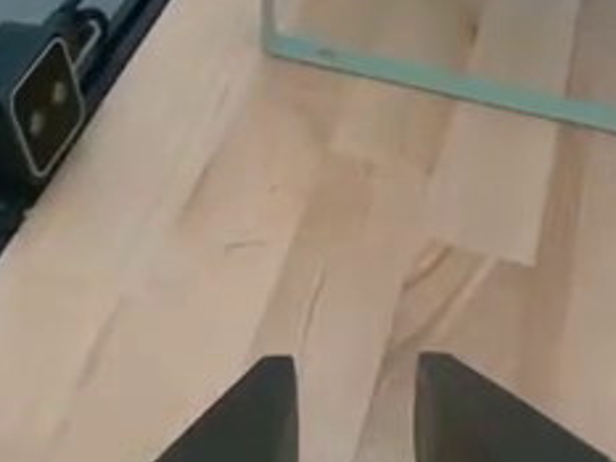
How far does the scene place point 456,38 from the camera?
427 mm

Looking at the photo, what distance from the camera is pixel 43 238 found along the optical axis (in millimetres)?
335

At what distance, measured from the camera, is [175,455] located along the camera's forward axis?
0.245 ft

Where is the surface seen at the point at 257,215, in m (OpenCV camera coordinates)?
(-0.021, -0.006, 0.348)

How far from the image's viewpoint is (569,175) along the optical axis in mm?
372

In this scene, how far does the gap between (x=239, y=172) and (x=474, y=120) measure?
11.1 centimetres

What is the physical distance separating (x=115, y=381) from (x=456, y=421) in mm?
228

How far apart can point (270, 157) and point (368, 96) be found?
0.060m

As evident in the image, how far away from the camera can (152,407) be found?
292 millimetres

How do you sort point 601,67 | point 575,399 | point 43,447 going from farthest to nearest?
1. point 601,67
2. point 575,399
3. point 43,447

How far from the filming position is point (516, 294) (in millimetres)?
330

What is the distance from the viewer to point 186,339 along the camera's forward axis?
0.310 m

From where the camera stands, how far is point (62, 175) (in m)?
0.357

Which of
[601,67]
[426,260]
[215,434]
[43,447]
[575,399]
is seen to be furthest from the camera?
[601,67]

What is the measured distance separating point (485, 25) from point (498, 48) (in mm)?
19

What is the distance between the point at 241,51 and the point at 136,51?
51 mm

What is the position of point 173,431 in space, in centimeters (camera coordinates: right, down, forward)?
(-4.6, 6.8, 28.7)

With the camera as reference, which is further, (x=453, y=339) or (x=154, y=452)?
(x=453, y=339)

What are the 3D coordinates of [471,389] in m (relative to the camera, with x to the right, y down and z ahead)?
(0.018, 0.017, 0.093)

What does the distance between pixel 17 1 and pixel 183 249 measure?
5.455 feet

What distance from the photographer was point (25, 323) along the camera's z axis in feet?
1.016

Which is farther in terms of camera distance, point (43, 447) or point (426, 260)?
point (426, 260)
